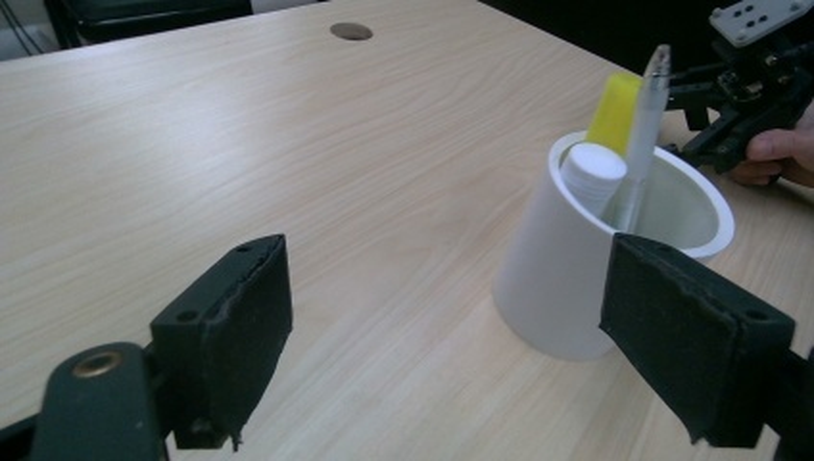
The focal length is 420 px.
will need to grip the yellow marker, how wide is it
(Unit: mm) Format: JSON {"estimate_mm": 15}
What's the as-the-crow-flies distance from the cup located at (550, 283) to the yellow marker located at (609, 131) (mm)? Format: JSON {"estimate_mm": 77}
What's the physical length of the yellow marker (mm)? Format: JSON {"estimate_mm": 32}
